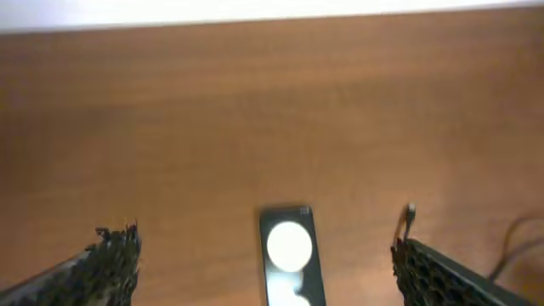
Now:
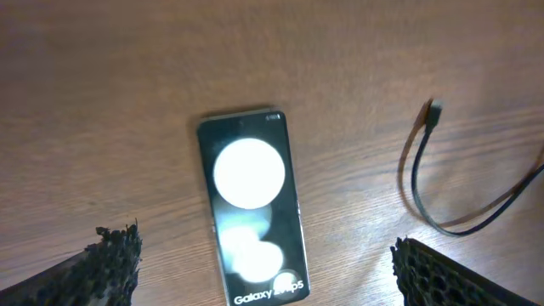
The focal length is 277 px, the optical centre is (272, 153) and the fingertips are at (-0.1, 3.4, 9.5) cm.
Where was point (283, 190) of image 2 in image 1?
[310, 260]
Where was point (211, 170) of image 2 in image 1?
[265, 241]
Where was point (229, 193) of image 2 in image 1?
[276, 259]
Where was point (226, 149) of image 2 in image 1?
[276, 227]
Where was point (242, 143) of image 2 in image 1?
[285, 224]
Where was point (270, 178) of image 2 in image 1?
[302, 249]
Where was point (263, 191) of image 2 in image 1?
[297, 258]
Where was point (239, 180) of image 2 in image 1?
[282, 249]
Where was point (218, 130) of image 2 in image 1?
[271, 215]
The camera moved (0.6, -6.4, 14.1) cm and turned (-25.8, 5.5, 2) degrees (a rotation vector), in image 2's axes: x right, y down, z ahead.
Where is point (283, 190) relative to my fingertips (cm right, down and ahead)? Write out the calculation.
In image 1: (310, 260)
Lens distortion: small
Without the rotation = (310, 260) rotated by (25.8, -5.5, -2) degrees = (283, 129)
Parallax in y = 129 - 190 = -61 px
Pixels from centre = 129 - 153 = -24 px
Depth = (focal length * move down - pixels from centre * move ahead) / parallax = (277 * (-6.4) - (-24) * 14.1) / (-61) = (-1772.8 - (-338.4)) / (-61) = -1434.4 / (-61) = 23.5 cm
Right of the camera = (x - centre x) * depth / focal length = (283 - 272) * 23.5 / 277 = 0.9 cm
Down from the camera = (y - centre y) * depth / focal length = (190 - 153) * 23.5 / 277 = 3.1 cm
Offset = (right, down, depth) - fingertips = (0.9, 3.1, 23.5) - (-0.1, 3.4, 9.5) = (1.0, -0.3, 14.0) cm
Is that point where the fingertips would close? no
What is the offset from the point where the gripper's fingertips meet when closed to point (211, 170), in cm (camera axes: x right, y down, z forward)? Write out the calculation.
In image 1: (265, 241)
Lens distortion: small
Without the rotation = (265, 241) rotated by (25.8, -5.5, -2) degrees = (239, 114)
Parallax in y = 114 - 170 = -56 px
Pixels from centre = 114 - 153 = -39 px
Depth = (focal length * move down - pixels from centre * move ahead) / parallax = (277 * (-6.4) - (-39) * 14.1) / (-56) = (-1772.8 - (-549.9)) / (-56) = -1222.9 / (-56) = 21.8 cm
Right of the camera = (x - centre x) * depth / focal length = (211 - 272) * 21.8 / 277 = -4.8 cm
Down from the camera = (y - centre y) * depth / focal length = (170 - 153) * 21.8 / 277 = 1.3 cm
Offset = (right, down, depth) - fingertips = (-4.8, 1.3, 21.8) - (-0.1, 3.4, 9.5) = (-4.7, -2.1, 12.3) cm
Is that point where the fingertips would close? no
